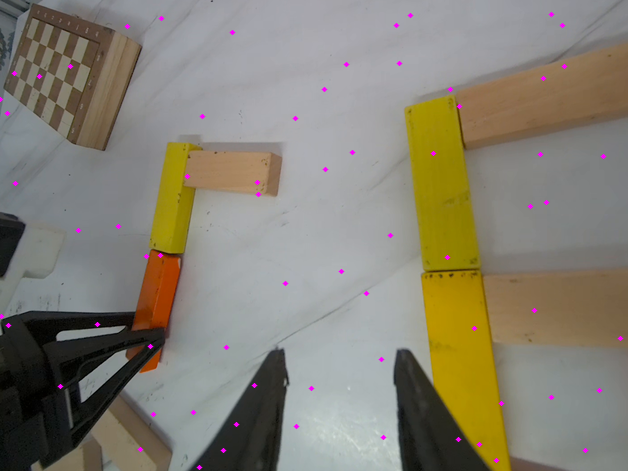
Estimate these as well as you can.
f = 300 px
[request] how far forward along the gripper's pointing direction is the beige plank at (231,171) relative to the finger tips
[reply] Approximately 15.1 cm.
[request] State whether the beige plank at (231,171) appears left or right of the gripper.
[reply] Left.
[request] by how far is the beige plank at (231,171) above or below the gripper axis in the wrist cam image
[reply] Up by 0.4 cm.
